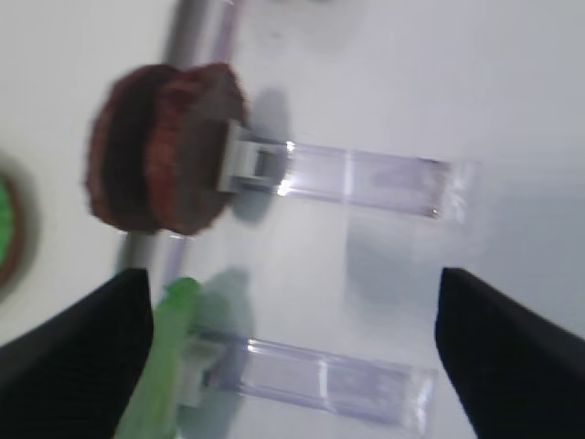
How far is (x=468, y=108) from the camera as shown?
24.8cm

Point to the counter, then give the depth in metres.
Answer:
(475, 82), 0.247 metres

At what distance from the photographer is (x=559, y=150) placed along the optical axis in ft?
0.777

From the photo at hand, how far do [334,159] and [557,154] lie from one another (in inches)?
4.65

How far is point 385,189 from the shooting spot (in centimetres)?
25.7

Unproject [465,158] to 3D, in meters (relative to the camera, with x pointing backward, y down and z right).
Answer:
(-0.247, -0.026, 0.094)

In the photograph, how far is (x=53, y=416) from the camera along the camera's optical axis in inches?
2.95

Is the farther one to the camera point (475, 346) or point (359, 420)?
point (359, 420)

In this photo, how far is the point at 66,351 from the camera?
0.080 metres

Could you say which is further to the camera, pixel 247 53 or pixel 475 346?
pixel 247 53

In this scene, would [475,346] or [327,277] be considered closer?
[475,346]

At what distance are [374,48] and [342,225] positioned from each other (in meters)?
0.105

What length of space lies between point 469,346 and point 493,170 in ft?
0.541

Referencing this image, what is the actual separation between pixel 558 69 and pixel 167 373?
0.815 feet

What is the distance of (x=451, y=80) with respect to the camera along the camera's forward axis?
0.820ft

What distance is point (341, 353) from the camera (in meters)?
0.266

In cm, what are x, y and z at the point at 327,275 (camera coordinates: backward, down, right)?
(-26.9, 4.2, 2.0)

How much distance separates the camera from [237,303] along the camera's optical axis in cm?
28.1
